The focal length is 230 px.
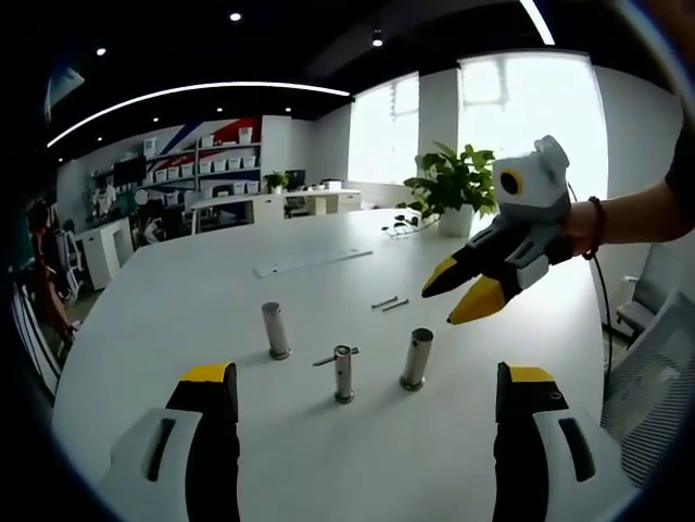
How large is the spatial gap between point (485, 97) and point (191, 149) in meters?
5.18

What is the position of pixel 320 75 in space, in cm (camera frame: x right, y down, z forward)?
(-72.7, -336.7, 301.8)

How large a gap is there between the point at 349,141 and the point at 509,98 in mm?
3133

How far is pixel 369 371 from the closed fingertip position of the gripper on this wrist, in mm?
121

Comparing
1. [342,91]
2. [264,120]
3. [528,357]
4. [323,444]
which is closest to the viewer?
[323,444]

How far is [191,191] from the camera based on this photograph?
3.38 m

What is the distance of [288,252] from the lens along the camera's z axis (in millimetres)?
576

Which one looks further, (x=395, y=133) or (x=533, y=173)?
(x=395, y=133)

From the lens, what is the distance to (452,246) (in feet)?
2.24

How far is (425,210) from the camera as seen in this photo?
2.516ft

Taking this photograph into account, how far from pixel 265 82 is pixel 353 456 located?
423.8 centimetres

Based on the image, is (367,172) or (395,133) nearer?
(395,133)

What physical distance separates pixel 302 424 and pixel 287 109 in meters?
5.80

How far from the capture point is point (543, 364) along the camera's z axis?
0.673ft

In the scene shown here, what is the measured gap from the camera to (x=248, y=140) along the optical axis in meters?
3.94

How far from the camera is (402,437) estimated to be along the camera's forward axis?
0.15 meters

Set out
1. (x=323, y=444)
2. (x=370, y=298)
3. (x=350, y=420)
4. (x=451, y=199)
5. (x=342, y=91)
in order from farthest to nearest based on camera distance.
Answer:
(x=342, y=91), (x=451, y=199), (x=370, y=298), (x=350, y=420), (x=323, y=444)

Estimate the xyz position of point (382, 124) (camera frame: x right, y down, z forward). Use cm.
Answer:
(34.9, -234.5, 332.2)

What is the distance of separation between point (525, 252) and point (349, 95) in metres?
4.71

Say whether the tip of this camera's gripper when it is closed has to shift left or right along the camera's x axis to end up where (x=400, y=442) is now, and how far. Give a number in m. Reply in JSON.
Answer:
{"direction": "right", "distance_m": 0.028}

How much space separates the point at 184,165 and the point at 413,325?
5.10m

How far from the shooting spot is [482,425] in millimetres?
149

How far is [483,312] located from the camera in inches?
6.46

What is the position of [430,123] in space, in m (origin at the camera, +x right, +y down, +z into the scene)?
(0.893, -1.845, 2.495)

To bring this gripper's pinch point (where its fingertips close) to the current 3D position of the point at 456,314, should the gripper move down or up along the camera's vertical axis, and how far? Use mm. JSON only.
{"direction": "up", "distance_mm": 20}

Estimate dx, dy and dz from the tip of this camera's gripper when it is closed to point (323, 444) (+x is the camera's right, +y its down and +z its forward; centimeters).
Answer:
(-3.4, 8.4, 2.6)

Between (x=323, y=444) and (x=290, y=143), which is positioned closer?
(x=323, y=444)
